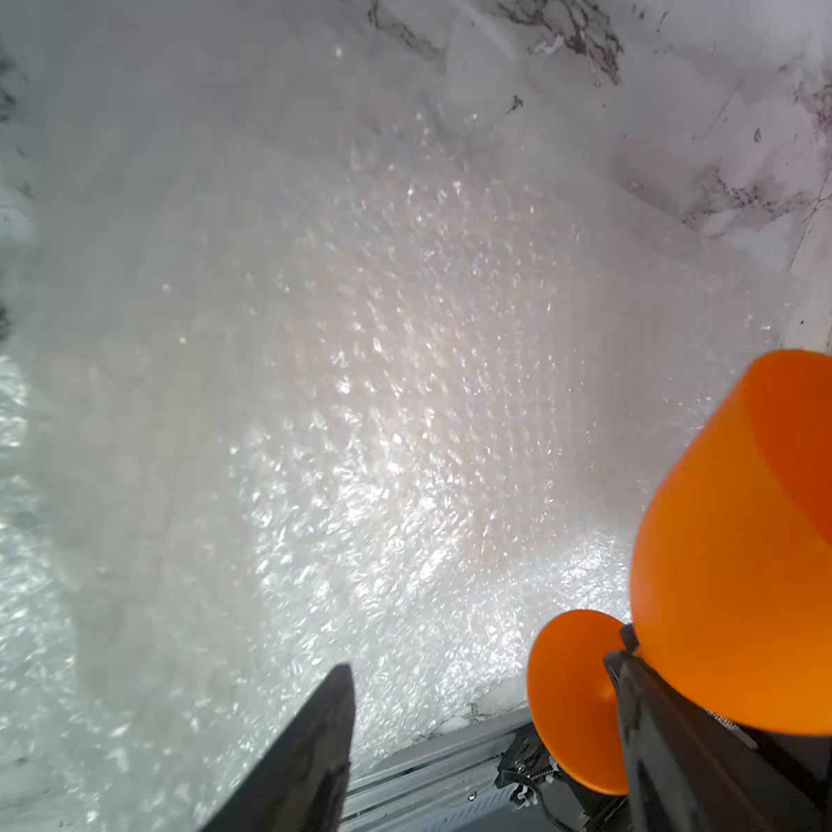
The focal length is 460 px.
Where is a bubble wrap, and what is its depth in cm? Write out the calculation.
Pixel: (386, 362)
Edges: (34, 757), (487, 143)
Apparent size = sqrt((487 - 34)^2 + (757 - 143)^2) = 763 px
True size: about 27.4 cm
Depth = focal length * true size / apparent size = 460 * 27.4 / 763 = 16.5 cm
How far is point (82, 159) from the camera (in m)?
0.112
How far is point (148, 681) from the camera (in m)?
0.189
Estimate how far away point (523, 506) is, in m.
0.273
